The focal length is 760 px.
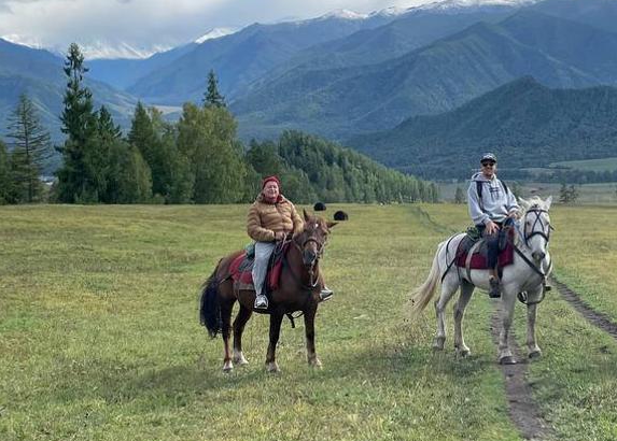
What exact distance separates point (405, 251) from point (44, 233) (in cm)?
1869

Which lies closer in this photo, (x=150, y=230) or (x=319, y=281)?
(x=319, y=281)

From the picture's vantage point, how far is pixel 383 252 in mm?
41427

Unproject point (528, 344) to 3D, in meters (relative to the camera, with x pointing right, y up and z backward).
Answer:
(4.71, -2.66, -16.01)

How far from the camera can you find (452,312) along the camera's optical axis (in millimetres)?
23262

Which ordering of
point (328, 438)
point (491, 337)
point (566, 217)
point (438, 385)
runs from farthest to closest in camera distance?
point (566, 217) > point (491, 337) > point (438, 385) > point (328, 438)

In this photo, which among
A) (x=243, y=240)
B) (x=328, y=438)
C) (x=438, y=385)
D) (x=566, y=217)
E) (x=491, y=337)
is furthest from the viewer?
(x=566, y=217)

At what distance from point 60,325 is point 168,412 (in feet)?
32.4

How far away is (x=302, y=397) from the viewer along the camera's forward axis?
1347 centimetres

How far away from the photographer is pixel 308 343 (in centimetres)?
1574

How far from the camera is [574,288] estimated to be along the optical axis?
1032 inches

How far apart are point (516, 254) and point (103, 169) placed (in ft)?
219

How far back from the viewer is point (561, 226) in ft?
195

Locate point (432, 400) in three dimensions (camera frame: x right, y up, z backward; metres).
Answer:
(2.10, -2.99, -12.83)

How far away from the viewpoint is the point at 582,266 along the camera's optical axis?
32.4 meters

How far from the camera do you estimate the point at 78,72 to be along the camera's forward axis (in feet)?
270

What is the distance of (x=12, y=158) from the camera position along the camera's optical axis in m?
81.0

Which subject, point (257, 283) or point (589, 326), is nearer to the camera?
point (257, 283)

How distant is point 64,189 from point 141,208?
18.9 metres

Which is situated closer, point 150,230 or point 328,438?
point 328,438

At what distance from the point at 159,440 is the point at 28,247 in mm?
27563

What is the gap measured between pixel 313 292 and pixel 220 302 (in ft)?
7.05

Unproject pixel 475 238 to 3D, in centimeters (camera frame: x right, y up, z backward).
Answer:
(356, -39, -1588)
